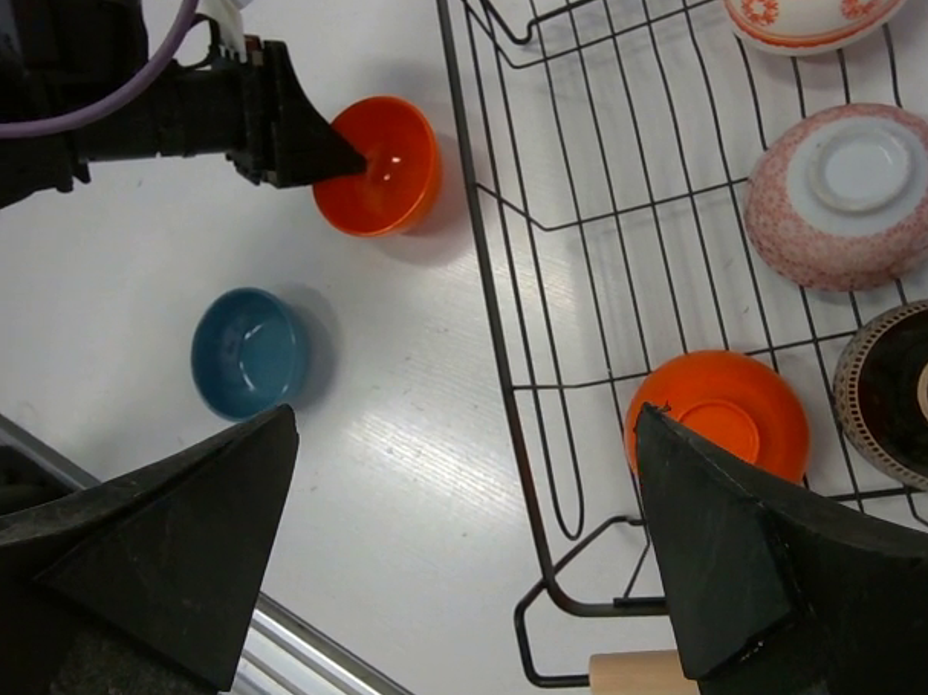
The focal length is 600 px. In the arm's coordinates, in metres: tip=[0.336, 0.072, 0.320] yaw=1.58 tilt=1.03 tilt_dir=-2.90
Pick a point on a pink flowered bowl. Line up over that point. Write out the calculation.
Pink flowered bowl: at (855, 190)
Spot straight below the gripper: (635, 414)
Error right in the image ≈ 0.133 m
Error up in the image ≈ 0.123 m
Image right, in the arm's axes = (cos(yaw), sin(yaw)) = (cos(1.58), sin(1.58)) = (-0.009, 1.000)
Image up, in the arm's axes = (-sin(yaw), cos(yaw)) = (-1.000, -0.009)
Move = error right × image right + error up × image up = 0.133 × (-0.009, 1.000) + 0.123 × (-1.000, -0.009) = (-0.124, 0.132) m
Goal = tip + move = (0.336, 0.072) + (-0.124, 0.132) = (0.212, 0.204) m
Length of the move = √((-0.124)² + 0.132²) = 0.181 m
Lined up before moving (within 0.02 m)? 0.181 ≥ 0.02, so no
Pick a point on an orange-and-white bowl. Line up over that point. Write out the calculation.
Orange-and-white bowl: at (800, 20)
Spot straight below the gripper: (635, 414)
Error right in the image ≈ 0.113 m
Error up in the image ≈ 0.235 m
Image right, in the arm's axes = (cos(yaw), sin(yaw)) = (cos(1.58), sin(1.58)) = (-0.009, 1.000)
Image up, in the arm's axes = (-sin(yaw), cos(yaw)) = (-1.000, -0.009)
Move = error right × image right + error up × image up = 0.113 × (-0.009, 1.000) + 0.235 × (-1.000, -0.009) = (-0.236, 0.111) m
Goal = tip + move = (0.336, 0.072) + (-0.236, 0.111) = (0.100, 0.183) m
Length of the move = √((-0.236)² + 0.111²) = 0.261 m
Lined up before moving (within 0.02 m)? 0.261 ≥ 0.02, so no
